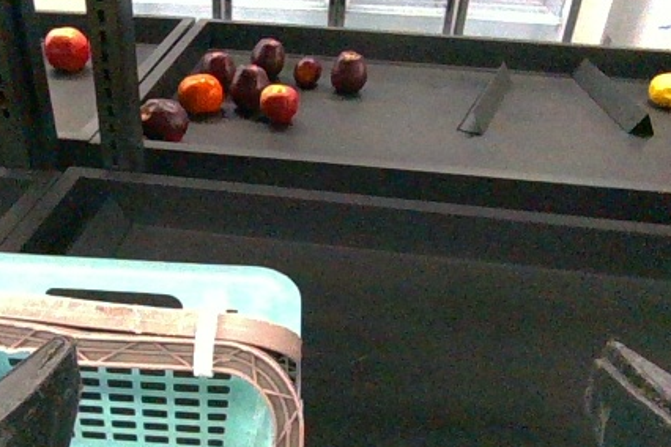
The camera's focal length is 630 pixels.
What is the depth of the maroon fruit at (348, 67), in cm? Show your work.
Actual span ≈ 8.8 cm
Edges: (348, 51), (348, 93)
Span in pixels = 93 - 51 = 42 px
Depth = focal length · actual span / span in pixels = 630 · 8.8 / 42 = 132.0 cm
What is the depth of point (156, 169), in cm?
93.9
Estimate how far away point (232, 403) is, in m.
0.502
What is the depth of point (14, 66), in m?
0.823
